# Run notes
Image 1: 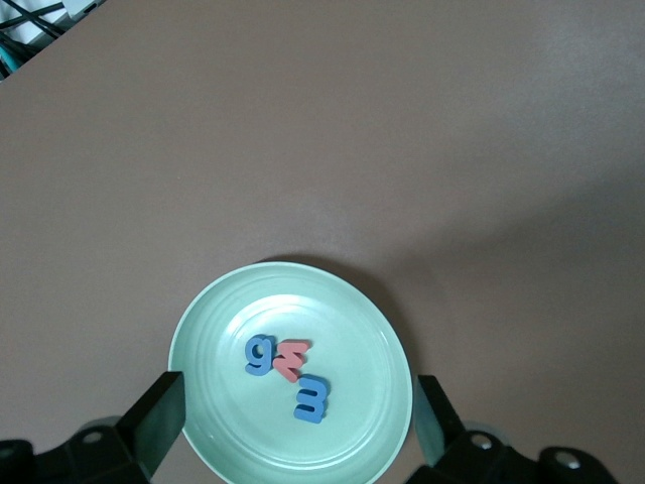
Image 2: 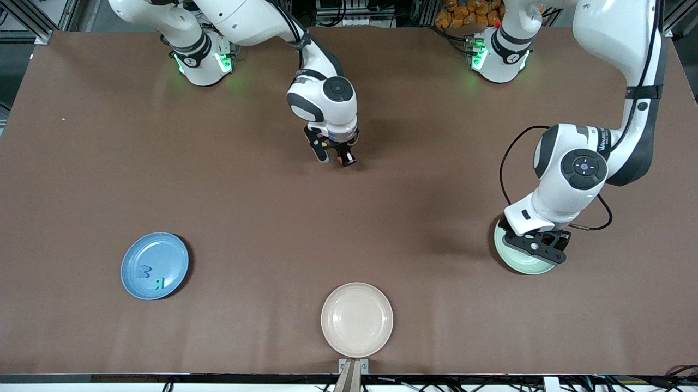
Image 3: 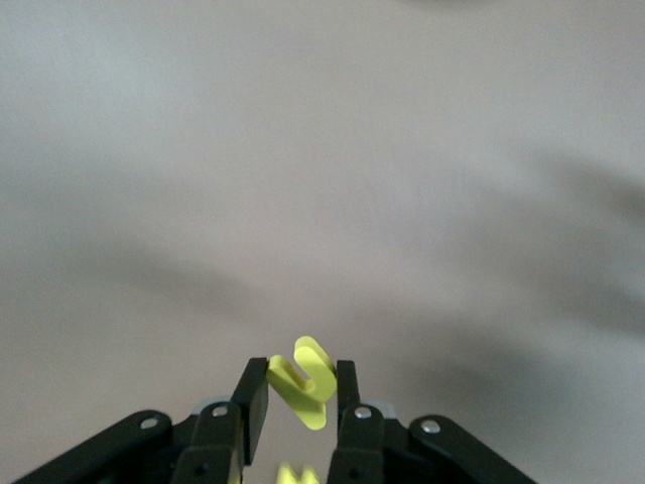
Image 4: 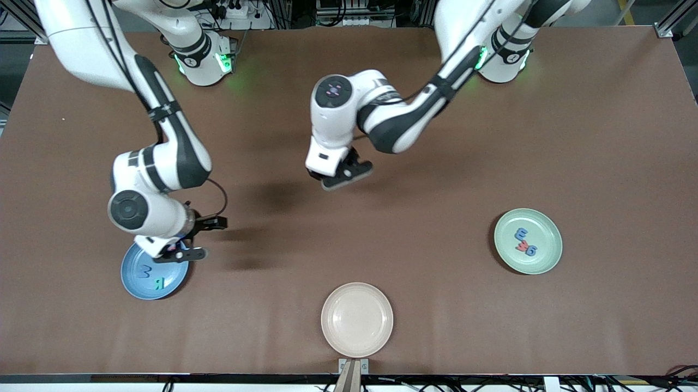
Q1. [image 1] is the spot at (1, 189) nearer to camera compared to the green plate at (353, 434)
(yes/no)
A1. no

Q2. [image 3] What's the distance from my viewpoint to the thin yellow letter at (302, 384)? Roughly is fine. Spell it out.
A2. six inches

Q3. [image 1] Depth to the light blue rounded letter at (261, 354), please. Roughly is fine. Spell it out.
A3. thirteen inches

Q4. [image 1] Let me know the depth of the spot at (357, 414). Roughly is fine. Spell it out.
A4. twelve inches

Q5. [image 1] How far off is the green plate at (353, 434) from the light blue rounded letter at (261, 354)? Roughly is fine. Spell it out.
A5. four inches

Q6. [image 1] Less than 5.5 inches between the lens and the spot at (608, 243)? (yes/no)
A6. no

